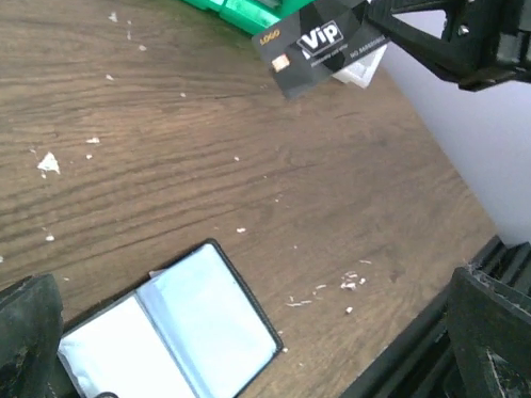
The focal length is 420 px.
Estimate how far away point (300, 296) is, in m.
0.37
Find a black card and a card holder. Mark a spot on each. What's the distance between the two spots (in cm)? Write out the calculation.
Black card: pixel (326, 35), depth ≈ 29.2 cm
Card holder: pixel (191, 334), depth ≈ 28.9 cm
Offset across the image ≈ 22.8 cm
Depth offset = 29.2 - 28.9 = 0.3 cm
Total distance = sqrt(offset across the image^2 + depth offset^2) = sqrt(22.8^2 + 0.3^2) = 22.8 cm
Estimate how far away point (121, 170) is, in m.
0.34
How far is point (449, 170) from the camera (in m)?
0.68
